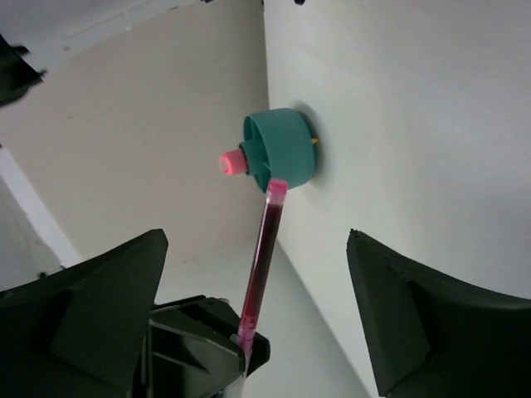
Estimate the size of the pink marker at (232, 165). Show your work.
True size: about 4.1 cm
Edge pixels: (229, 151), (235, 174)
Size in pixels = sqrt((235 - 229)^2 + (174 - 151)^2) = 24 px
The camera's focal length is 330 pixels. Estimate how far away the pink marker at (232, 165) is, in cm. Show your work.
Depth = focal length * true size / size in pixels = 330 * 4.1 / 24 = 56.4 cm
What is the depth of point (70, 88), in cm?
64.7
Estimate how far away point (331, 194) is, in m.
0.56
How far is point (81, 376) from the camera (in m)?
0.09
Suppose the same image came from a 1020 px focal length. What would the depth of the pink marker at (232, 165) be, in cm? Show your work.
Depth = focal length * true size / size in pixels = 1020 * 4.1 / 24 = 174.2 cm
